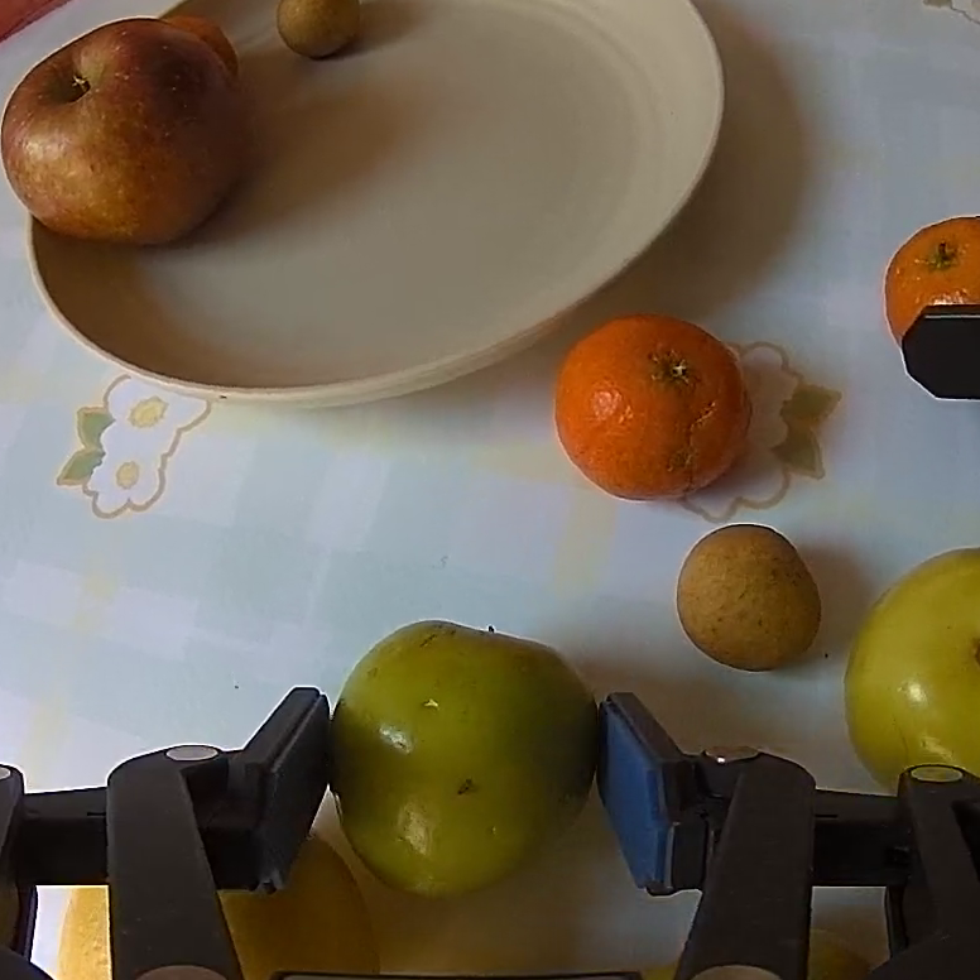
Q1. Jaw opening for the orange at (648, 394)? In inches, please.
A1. I'd put it at 1.5 inches.

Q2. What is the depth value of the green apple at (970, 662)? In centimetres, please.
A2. I'd say 13.3 centimetres.

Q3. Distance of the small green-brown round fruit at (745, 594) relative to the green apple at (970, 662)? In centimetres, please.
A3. I'd say 4.4 centimetres.

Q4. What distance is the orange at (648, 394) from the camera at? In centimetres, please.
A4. Approximately 17.6 centimetres.

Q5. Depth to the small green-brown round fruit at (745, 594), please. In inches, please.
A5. I'd say 6.5 inches.

